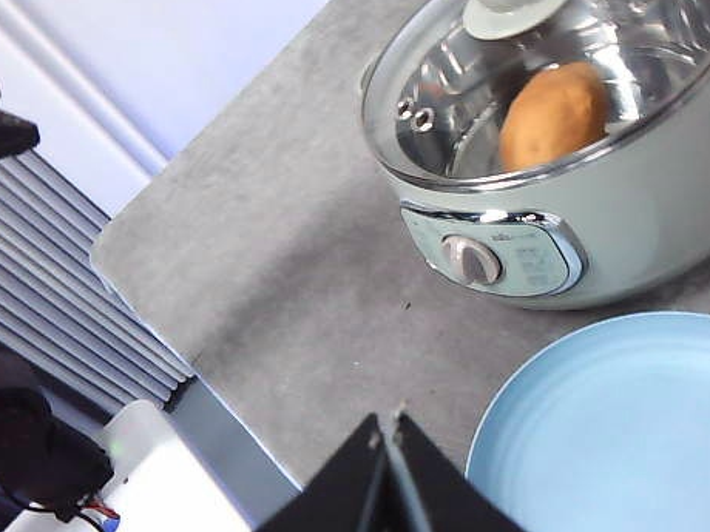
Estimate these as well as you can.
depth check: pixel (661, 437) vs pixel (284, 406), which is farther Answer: pixel (284, 406)
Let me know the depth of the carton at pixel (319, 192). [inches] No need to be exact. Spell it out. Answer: not in this picture
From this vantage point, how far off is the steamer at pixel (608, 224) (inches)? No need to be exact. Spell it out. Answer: fifteen inches
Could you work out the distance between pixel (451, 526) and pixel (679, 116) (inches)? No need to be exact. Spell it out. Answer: twelve inches
